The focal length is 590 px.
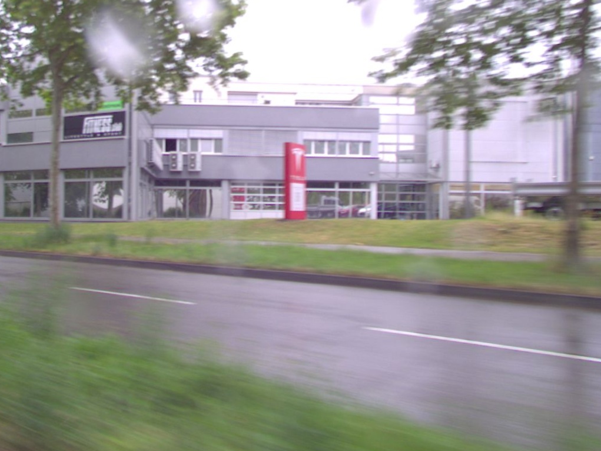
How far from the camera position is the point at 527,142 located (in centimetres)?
4595

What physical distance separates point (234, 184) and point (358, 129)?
986 centimetres

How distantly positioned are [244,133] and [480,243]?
27.5 metres

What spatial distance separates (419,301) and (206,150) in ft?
111

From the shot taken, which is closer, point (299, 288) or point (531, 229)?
point (299, 288)

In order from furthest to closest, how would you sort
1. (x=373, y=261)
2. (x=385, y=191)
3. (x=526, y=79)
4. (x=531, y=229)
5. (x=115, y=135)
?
(x=385, y=191), (x=115, y=135), (x=531, y=229), (x=526, y=79), (x=373, y=261)

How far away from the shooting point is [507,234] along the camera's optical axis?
1761cm

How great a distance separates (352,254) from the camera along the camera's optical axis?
1386 centimetres

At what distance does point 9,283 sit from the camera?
1126cm

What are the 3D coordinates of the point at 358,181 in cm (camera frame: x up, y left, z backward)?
(314, -414, -4379)

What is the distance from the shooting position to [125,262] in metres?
14.2

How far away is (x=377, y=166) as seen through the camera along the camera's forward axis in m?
43.9

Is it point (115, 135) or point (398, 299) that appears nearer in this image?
point (398, 299)

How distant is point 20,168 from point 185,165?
11533 mm

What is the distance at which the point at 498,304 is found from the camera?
364 inches

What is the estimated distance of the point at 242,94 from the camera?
4518 centimetres

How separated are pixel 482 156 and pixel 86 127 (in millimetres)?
28759

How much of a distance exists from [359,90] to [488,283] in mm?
38445

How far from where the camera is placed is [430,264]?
12.5m

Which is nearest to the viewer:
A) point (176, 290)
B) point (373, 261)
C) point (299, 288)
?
point (176, 290)

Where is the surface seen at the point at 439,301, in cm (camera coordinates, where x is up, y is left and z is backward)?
(-118, -219, -980)

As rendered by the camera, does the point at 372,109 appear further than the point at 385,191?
No

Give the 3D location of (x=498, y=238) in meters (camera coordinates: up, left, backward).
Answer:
(-0.33, -5.55, -17.45)
